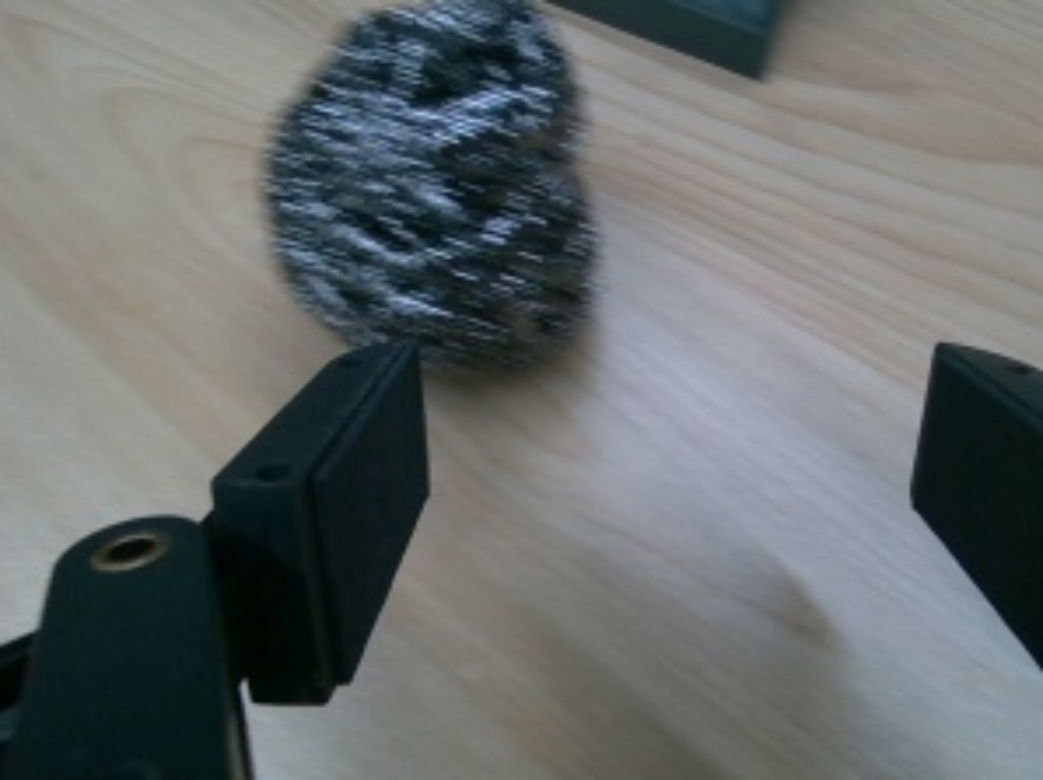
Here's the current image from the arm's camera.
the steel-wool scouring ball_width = 1.9 inches
